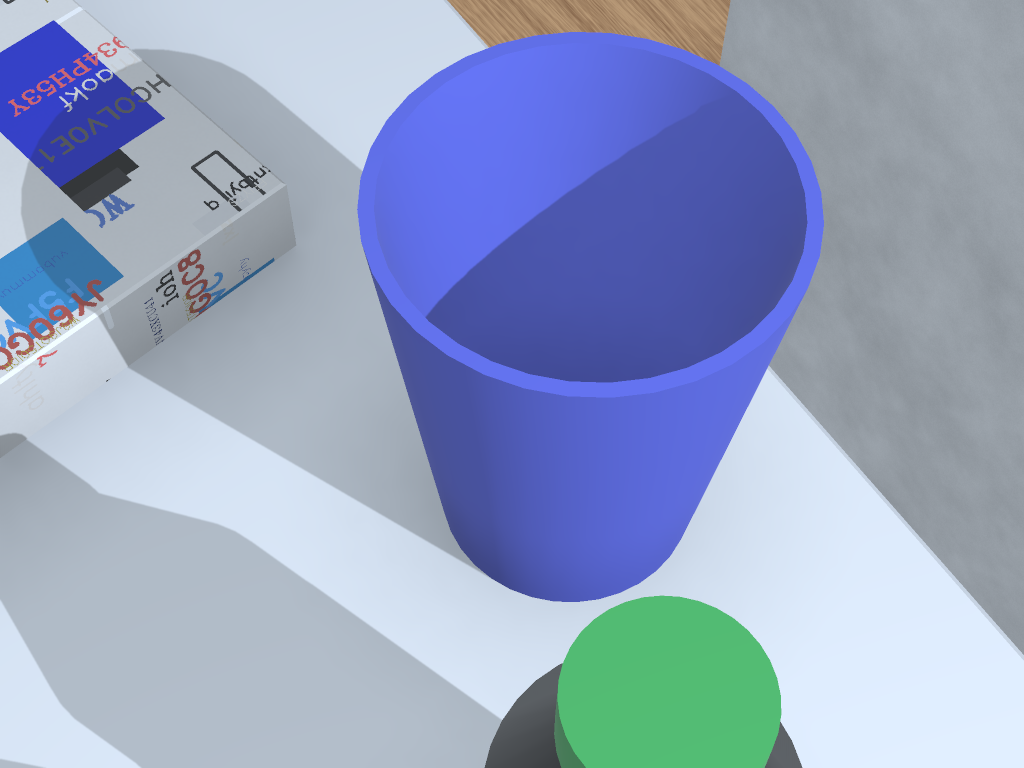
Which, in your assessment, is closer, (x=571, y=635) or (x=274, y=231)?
(x=571, y=635)

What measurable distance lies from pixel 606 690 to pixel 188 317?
0.719 feet

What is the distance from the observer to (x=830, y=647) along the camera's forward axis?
0.366 meters

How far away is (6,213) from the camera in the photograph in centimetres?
39.7

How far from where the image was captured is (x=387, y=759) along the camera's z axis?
1.152ft

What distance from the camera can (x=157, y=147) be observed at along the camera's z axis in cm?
40.9

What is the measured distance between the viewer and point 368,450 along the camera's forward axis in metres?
0.392

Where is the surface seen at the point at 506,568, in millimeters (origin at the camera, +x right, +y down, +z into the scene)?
(-1, 41, 361)

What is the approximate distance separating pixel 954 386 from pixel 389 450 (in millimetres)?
645

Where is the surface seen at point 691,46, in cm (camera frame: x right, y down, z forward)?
(18.0, -33.8, 164.0)

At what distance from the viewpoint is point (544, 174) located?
34.4 centimetres

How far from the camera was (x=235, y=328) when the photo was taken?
1.348 ft

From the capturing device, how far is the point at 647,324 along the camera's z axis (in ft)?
1.224

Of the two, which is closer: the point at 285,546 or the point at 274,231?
the point at 285,546

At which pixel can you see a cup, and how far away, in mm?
[584,276], 369 mm

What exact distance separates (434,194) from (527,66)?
0.031 m

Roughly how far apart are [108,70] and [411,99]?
14.4 cm
